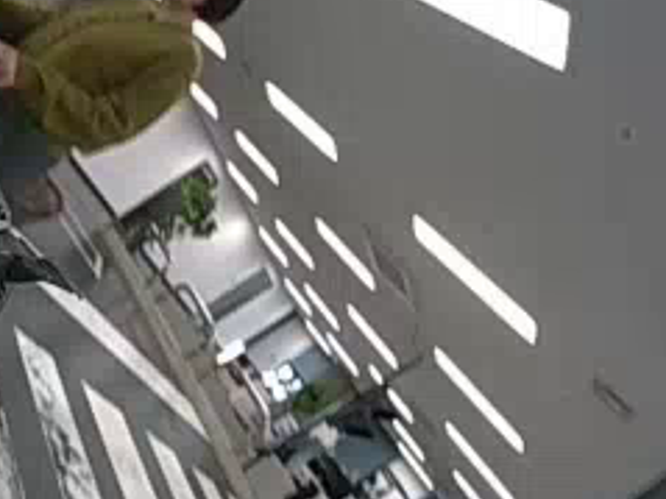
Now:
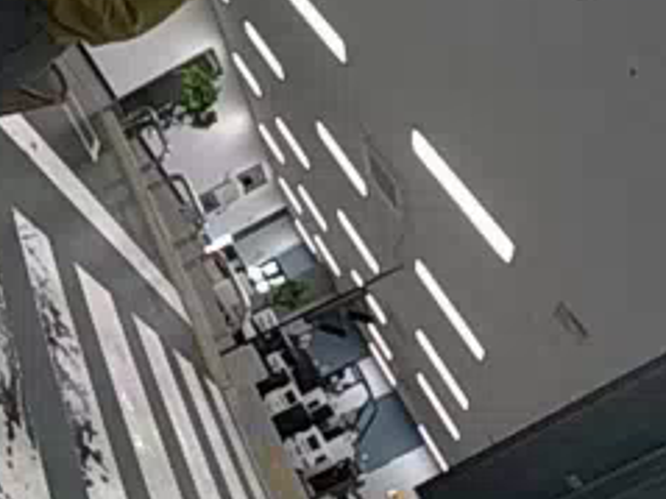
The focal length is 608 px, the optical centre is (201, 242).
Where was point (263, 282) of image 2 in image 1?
[280, 389]
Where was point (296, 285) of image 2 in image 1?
[314, 389]
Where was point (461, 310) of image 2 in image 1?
[490, 399]
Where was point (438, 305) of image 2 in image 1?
[465, 394]
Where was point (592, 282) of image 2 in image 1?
[626, 355]
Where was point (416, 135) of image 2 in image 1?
[417, 220]
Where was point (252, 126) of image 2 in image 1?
[252, 231]
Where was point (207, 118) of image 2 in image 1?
[207, 227]
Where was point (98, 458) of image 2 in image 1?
out of view
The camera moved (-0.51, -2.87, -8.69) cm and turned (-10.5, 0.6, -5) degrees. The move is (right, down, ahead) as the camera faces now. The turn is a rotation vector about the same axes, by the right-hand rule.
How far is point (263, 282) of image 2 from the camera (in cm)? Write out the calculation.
Same point in image 1: (280, 389)
Lens distortion: small
Corrected for the turn = (280, 389) rotated by (10.5, -0.6, 5) degrees = (263, 281)
Shift in y = 281 - 282 = -1 px, too small to triangulate
Estimated depth ≈ 852.8 cm
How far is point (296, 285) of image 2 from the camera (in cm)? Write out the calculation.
Same point in image 1: (314, 389)
Lens distortion: small
Corrected for the turn = (314, 389) rotated by (10.5, -0.6, 5) degrees = (296, 283)
Shift in y = 283 - 285 = -2 px, too small to triangulate
Estimated depth ≈ 852.2 cm
